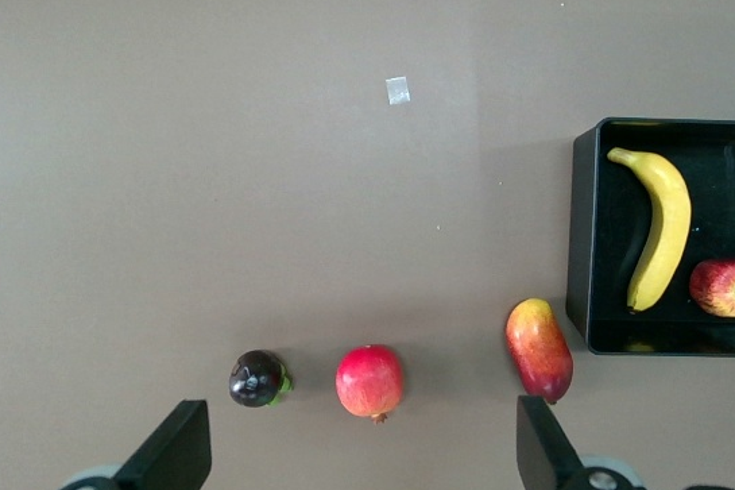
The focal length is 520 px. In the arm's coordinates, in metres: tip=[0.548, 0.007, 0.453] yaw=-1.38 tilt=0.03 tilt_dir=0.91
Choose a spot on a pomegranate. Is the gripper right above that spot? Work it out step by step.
Pomegranate: pixel (370, 378)
Spot straight below the gripper: (398, 238)
Error right in the picture: about -0.031 m
Error up in the picture: about -0.146 m
Picture right, in the arm's axes = (cos(yaw), sin(yaw)) = (cos(-1.38), sin(-1.38)) = (0.190, -0.982)
Picture up, in the arm's axes = (-sin(yaw), cos(yaw)) = (0.982, 0.190)
Move = error right * picture right + error up * picture up = -0.031 * (0.190, -0.982) + (-0.146) * (0.982, 0.190) = (-0.149, 0.003) m
New position = tip + move = (0.548, 0.007) + (-0.149, 0.003) = (0.399, 0.010) m
Length of the move = sqrt((-0.149)^2 + 0.003^2) = 0.149 m
Lined up (within 0.02 m)? 0.149 >= 0.02, so no
